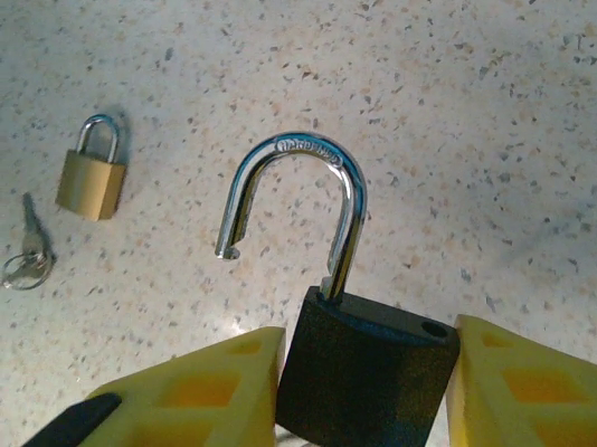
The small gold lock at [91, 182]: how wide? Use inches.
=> 1.0 inches
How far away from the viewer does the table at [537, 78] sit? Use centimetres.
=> 14.2 centimetres
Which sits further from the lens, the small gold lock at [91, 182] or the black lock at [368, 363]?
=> the small gold lock
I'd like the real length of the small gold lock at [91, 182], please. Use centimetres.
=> 4.3 centimetres
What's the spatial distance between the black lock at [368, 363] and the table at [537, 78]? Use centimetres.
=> 10.6 centimetres
